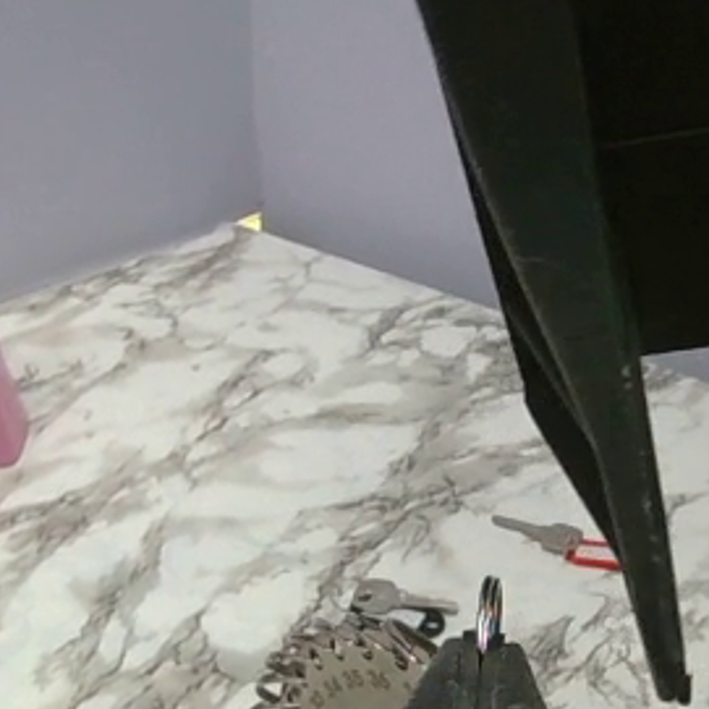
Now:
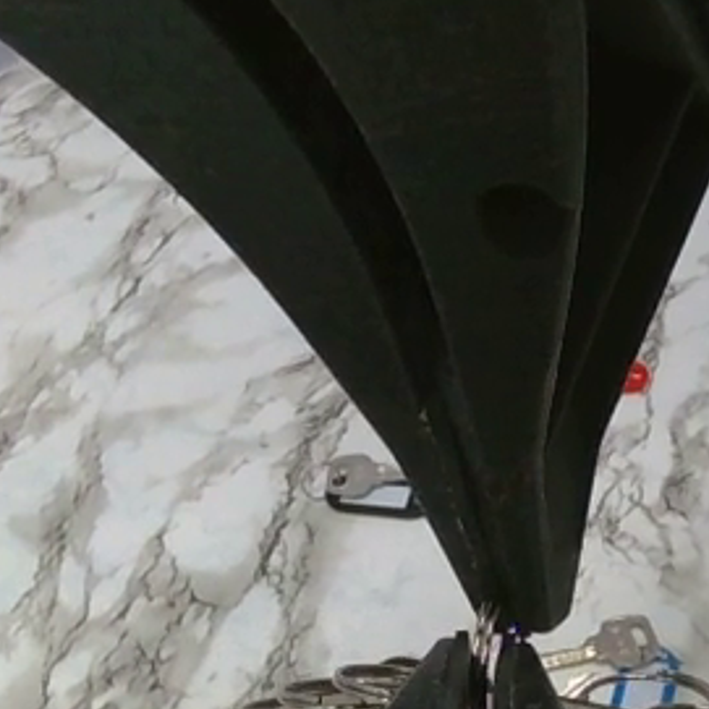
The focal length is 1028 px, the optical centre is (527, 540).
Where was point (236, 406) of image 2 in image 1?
[287, 527]
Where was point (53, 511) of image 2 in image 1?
[110, 581]
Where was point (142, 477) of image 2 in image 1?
[193, 568]
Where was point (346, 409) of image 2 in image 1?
[382, 544]
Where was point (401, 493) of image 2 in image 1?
[416, 616]
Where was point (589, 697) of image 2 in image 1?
out of view
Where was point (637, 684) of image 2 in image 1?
out of view
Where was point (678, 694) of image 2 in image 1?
out of view
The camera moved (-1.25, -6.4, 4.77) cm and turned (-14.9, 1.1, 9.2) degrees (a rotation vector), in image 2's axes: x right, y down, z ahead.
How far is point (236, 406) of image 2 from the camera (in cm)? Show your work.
In image 1: (287, 527)
Lens distortion: small
With the camera's turn undone = (287, 527) rotated by (14.9, -1.1, -9.2) degrees = (237, 296)
Shift in y = 296 − 406 = -110 px
Pixels from centre = 296 − 540 = -244 px
Depth = (focal length × move down − pixels from centre × move ahead) ÷ shift = (1028 × (-6.4) − (-244) × 4.77) ÷ (-110) = (-6579.2 − (-1163.88)) ÷ (-110) = -5415.32 ÷ (-110) = 49.2 cm
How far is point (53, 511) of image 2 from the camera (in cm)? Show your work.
In image 1: (110, 581)
Lens distortion: small
With the camera's turn undone = (110, 581) rotated by (14.9, -1.1, -9.2) degrees = (71, 381)
Shift in y = 381 − 511 = -130 px
Pixels from centre = 381 − 540 = -159 px
Depth = (focal length × move down − pixels from centre × move ahead) ÷ shift = (1028 × (-6.4) − (-159) × 4.77) ÷ (-130) = (-6579.2 − (-758.43)) ÷ (-130) = -5820.77 ÷ (-130) = 44.8 cm
